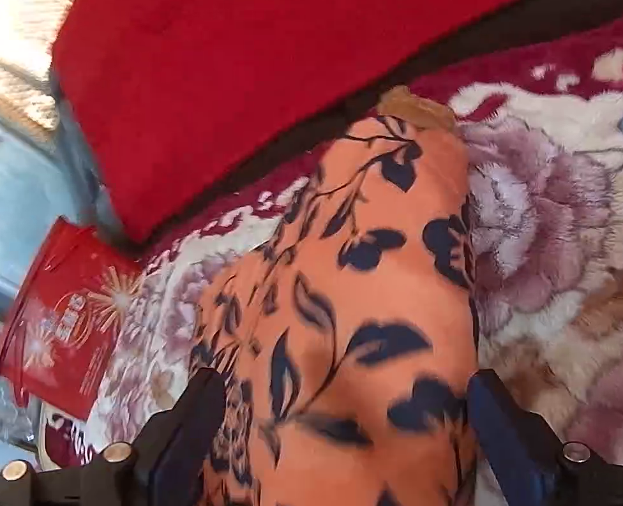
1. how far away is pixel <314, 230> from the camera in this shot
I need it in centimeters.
19.1
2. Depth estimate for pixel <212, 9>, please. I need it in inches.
16.7
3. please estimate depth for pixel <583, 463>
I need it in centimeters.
6.0
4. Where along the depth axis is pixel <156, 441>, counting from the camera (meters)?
0.079
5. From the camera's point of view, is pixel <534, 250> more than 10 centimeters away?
yes
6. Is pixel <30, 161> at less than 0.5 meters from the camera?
no
